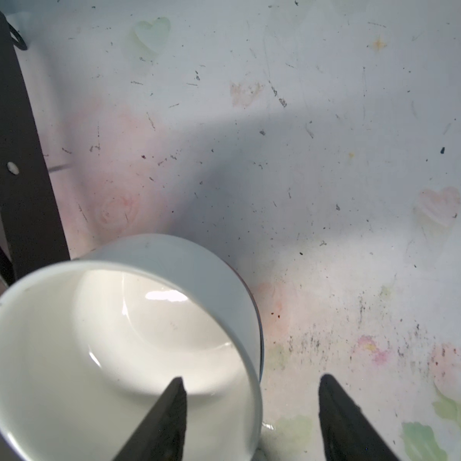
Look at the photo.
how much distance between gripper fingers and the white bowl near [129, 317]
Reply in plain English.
Estimated at 0.068 m.
